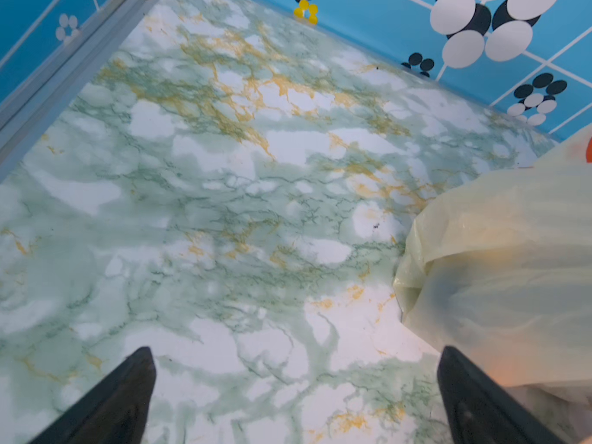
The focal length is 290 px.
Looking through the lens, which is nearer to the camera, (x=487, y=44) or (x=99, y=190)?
(x=99, y=190)

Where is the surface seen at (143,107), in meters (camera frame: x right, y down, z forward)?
(-0.154, -0.109, 0.284)

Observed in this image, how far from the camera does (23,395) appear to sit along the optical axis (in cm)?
19.4

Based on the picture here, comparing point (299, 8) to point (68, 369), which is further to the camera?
point (299, 8)

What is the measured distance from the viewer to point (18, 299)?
20.8cm

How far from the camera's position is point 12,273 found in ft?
0.695

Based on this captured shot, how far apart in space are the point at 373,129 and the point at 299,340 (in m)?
0.247

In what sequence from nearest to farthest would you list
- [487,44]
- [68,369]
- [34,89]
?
[68,369]
[34,89]
[487,44]

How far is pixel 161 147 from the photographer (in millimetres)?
275

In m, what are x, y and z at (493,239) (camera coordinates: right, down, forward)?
(0.144, 0.011, 0.215)

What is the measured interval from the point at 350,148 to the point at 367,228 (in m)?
0.092

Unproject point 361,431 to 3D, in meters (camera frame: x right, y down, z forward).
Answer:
(0.051, 0.150, 0.240)

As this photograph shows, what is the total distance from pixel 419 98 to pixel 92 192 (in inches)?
16.06

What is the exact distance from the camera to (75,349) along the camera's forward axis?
208 mm

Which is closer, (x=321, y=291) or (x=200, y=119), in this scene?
(x=321, y=291)

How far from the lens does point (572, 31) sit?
370 millimetres

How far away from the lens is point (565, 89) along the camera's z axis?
1.423ft

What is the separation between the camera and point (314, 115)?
1.116ft

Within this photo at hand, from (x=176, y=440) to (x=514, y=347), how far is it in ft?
0.770

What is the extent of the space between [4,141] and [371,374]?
0.376 meters

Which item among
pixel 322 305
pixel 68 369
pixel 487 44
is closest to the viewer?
pixel 68 369

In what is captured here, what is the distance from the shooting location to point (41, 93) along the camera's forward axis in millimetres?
286

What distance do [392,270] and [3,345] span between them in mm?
308
